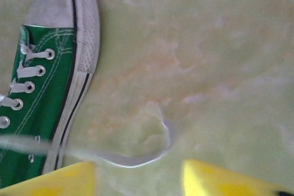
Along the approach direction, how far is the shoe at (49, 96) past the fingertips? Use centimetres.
10.1 centimetres
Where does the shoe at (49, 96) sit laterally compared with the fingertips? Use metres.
0.077 metres left
